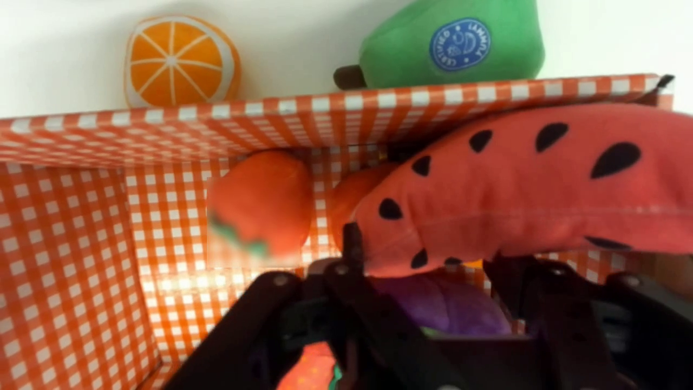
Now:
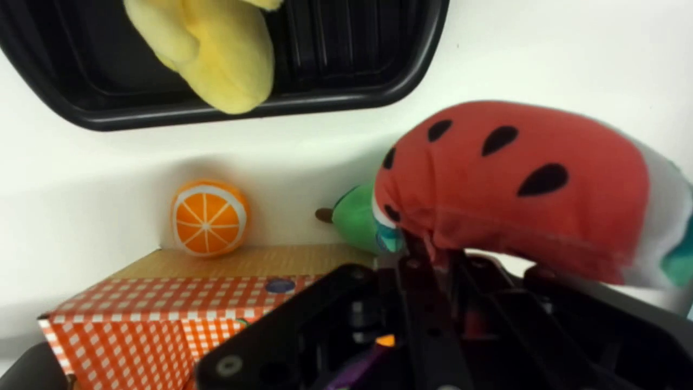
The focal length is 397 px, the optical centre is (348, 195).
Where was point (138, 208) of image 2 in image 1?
[89, 90]
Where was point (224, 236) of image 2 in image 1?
[200, 82]
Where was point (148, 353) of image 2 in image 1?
[88, 306]
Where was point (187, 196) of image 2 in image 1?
[148, 26]
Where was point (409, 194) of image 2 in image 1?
moved
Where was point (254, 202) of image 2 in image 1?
[249, 72]
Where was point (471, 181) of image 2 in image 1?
moved
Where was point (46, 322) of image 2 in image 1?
out of view
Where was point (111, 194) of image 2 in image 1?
[54, 67]
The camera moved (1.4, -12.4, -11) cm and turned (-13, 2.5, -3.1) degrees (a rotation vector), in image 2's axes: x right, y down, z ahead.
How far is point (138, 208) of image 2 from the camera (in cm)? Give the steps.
Match in image 1: (89, 90)
Lens distortion: small
Without the rotation = (89, 90) rotated by (13, -2.5, 3.1) degrees = (45, -37)
Shift in y = -37 - 208 = -245 px
Pixels from centre = -37 - 195 = -232 px
Depth = (focal length * move down - pixels from centre * move ahead) / shift = (397 * (-12.4) - (-232) * (-11)) / (-245) = (-4922.8 - 2552) / (-245) = -7474.8 / (-245) = 30.5 cm
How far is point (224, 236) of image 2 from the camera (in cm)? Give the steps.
Match in image 1: (200, 82)
Lens distortion: small
Without the rotation = (200, 82) rotated by (13, -2.5, 3.1) degrees = (173, -37)
Shift in y = -37 - 236 = -273 px
Pixels from centre = -37 - 195 = -232 px
Depth = (focal length * move down - pixels from centre * move ahead) / shift = (397 * (-12.4) - (-232) * (-11)) / (-273) = (-4922.8 - 2552) / (-273) = -7474.8 / (-273) = 27.4 cm
